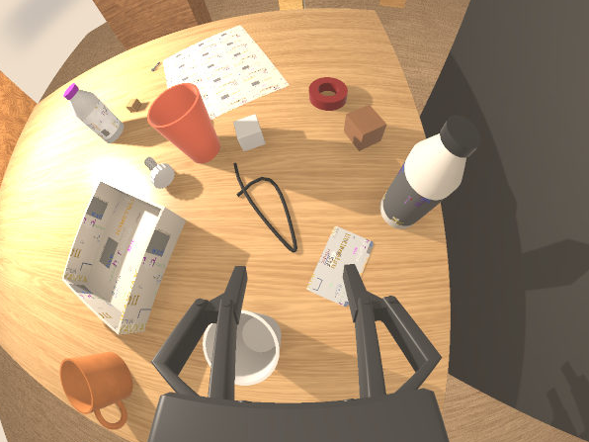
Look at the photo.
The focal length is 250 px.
Need to know if the bottle at (430, 173) is further from the camera than the cube at (249, 132). Reply YES or NO.
NO

Need to know if the cup at (250, 347) is further from the camera than the bin at (119, 254). Reply YES or NO.
NO

Need to know if the surface at (286, 232) is further from the camera than the surface at (276, 59). Reply YES or NO.
NO

Need to know if the card at (333, 262) is further from the camera than the surface at (404, 26). Reply YES or NO.
NO

Need to know if the surface at (404, 253) is further from the camera than the surface at (515, 116). Reply YES or NO.
NO

how far away is the bin at (119, 254) from the cup at (250, 347)
Give it in centimetres. Round it.
25 cm

